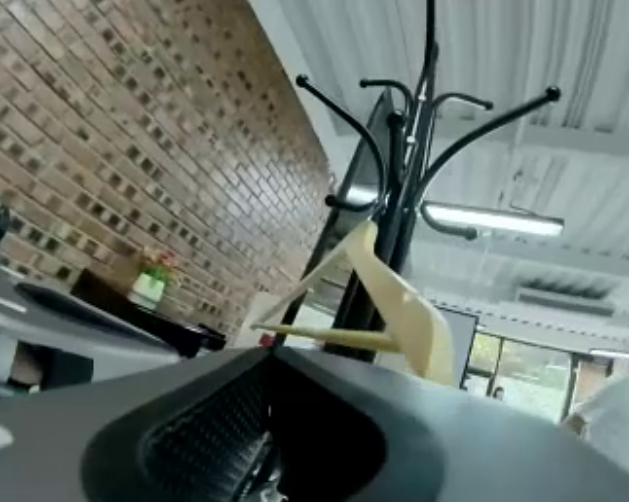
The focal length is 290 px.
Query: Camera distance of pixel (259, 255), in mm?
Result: Somewhere near 1639 millimeters.
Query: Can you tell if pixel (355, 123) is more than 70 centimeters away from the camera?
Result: nope
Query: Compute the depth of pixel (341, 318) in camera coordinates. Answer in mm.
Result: Depth: 317 millimeters.
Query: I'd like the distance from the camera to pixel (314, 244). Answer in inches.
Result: Pixel (314, 244) sits about 86.0 inches away.
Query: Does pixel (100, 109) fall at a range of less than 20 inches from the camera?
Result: nope
